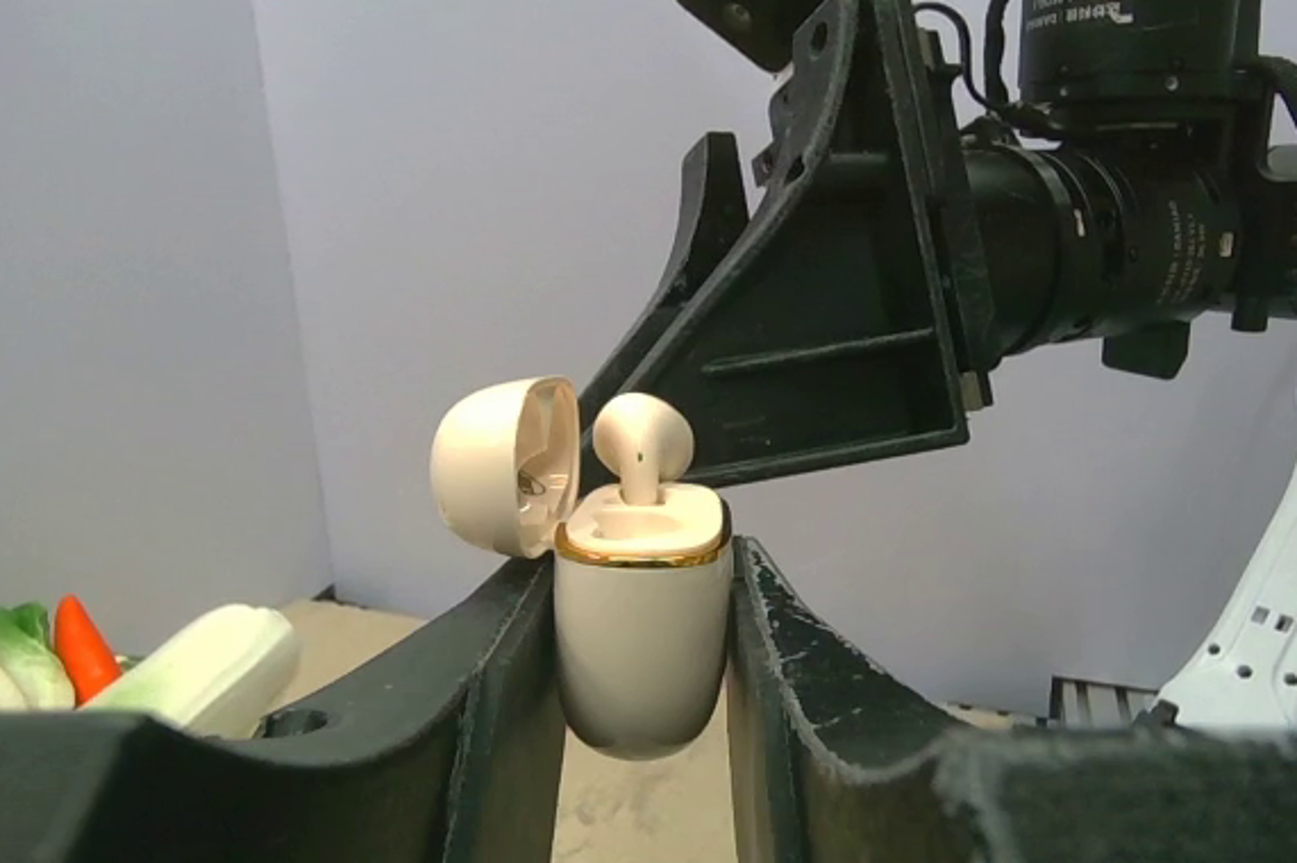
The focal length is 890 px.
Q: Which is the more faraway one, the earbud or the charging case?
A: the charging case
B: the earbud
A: B
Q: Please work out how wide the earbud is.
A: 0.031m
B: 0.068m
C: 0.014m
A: C
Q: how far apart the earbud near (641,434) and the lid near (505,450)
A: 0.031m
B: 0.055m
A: A
